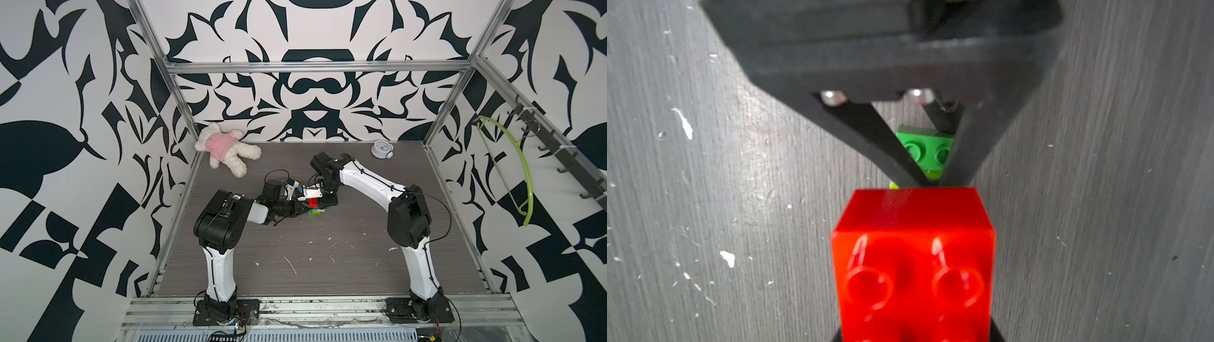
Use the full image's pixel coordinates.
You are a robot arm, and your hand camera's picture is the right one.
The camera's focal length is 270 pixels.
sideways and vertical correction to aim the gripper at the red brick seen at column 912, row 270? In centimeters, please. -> 0.4 left; 4.1 up
